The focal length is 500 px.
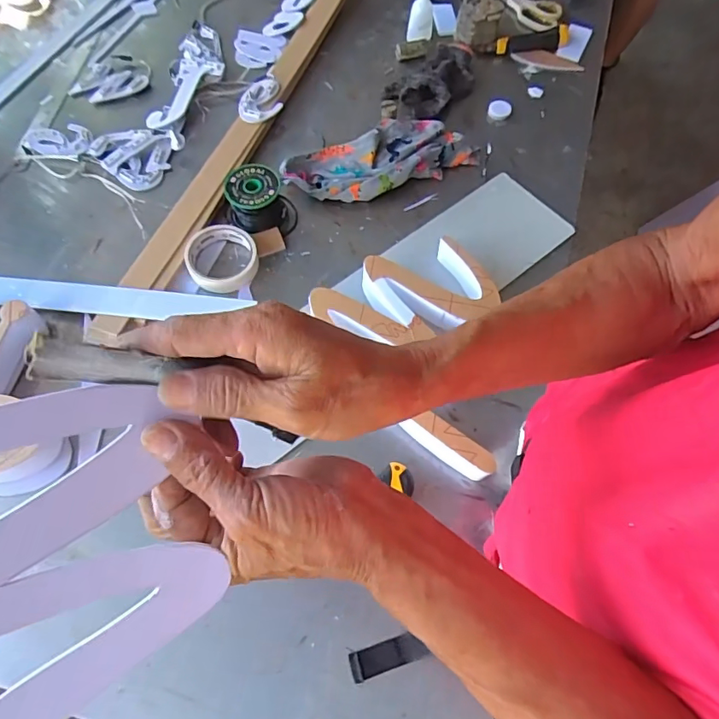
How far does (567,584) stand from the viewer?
330 millimetres

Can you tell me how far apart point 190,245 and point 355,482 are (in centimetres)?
48.4

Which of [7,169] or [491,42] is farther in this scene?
[491,42]

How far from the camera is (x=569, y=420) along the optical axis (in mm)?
385

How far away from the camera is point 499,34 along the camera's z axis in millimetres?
855

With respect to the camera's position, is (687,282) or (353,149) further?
(353,149)

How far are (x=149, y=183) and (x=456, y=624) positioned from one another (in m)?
0.694

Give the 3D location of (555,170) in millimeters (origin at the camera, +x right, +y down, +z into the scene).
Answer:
(289, -279, 741)

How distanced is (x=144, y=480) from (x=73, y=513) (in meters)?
0.033

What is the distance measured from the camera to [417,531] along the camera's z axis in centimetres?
26.5

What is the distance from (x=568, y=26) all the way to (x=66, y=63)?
33.46 inches

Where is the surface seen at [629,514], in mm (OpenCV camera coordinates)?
(151, 87, 281)

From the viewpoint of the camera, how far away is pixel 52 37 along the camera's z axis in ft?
2.806

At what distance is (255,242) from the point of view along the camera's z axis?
0.666 m

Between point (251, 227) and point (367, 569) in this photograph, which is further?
point (251, 227)

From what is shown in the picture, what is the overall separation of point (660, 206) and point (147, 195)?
65.85 inches

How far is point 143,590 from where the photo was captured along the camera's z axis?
0.797 ft

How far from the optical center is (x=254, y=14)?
0.911 m

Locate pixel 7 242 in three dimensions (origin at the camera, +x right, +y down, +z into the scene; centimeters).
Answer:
(-46.8, -15.5, 66.7)

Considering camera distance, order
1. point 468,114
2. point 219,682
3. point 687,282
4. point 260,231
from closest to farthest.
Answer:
point 687,282
point 219,682
point 260,231
point 468,114

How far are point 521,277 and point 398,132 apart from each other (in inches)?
10.67

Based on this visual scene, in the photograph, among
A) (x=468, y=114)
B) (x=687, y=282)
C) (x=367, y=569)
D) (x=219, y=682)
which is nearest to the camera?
(x=367, y=569)

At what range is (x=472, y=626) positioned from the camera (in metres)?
0.255
